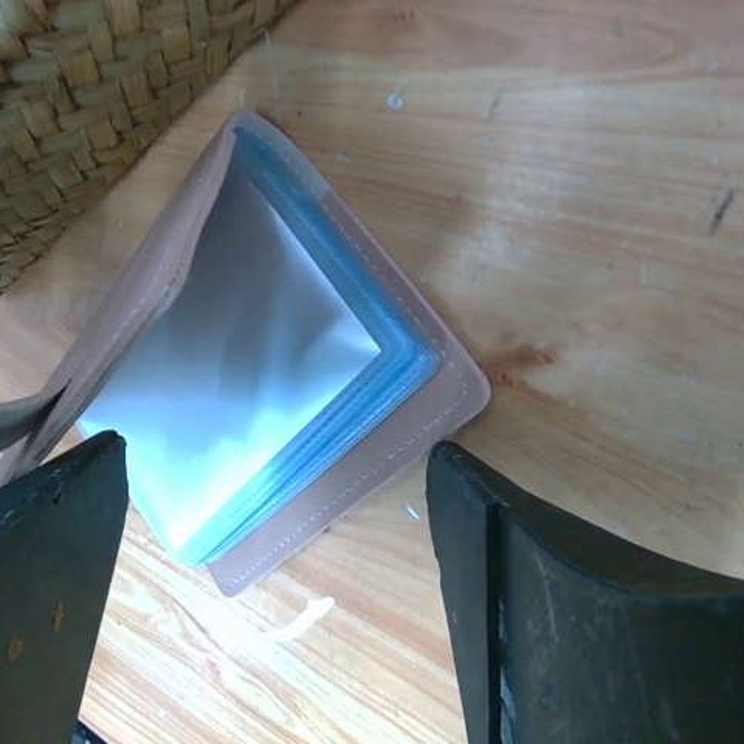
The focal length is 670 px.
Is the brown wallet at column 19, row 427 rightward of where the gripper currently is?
No.
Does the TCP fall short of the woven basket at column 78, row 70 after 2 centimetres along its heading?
Yes.
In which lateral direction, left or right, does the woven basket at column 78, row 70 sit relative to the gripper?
Left.
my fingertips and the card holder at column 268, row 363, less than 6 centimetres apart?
Yes.
